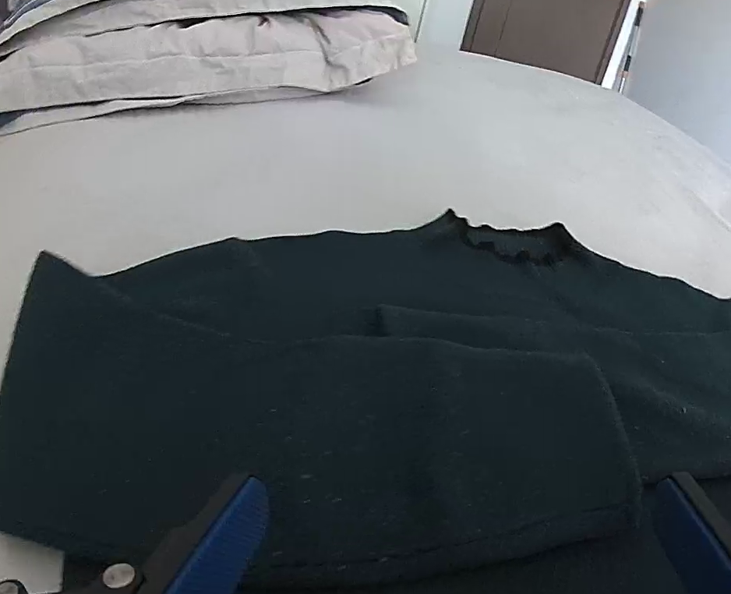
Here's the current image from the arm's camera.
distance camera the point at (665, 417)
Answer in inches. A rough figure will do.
Approx. 8 in.
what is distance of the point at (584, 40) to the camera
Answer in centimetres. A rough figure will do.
Approx. 243 cm.
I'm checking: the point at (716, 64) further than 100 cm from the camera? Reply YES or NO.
YES.
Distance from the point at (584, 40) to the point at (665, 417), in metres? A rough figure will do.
Approx. 2.99 m.
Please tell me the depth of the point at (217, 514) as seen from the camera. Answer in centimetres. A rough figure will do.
Approx. 9 cm.
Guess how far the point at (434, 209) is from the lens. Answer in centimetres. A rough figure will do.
Approx. 40 cm.
